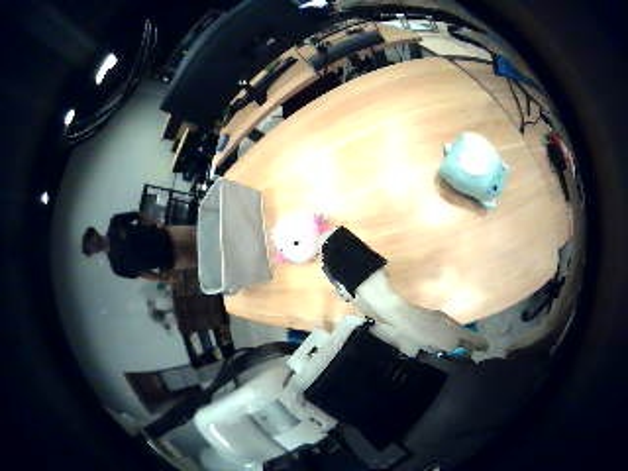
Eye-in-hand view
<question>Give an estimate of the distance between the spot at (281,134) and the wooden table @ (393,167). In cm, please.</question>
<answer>44.8 cm</answer>
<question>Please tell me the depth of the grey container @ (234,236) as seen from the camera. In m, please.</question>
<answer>0.379 m</answer>
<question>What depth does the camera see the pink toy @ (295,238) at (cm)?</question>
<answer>30.4 cm</answer>
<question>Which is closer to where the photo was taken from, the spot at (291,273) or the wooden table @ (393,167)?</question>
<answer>The wooden table @ (393,167)</answer>
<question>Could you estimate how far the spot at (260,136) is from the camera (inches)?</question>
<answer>39.1 in</answer>
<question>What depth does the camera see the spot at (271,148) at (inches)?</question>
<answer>20.9 in</answer>
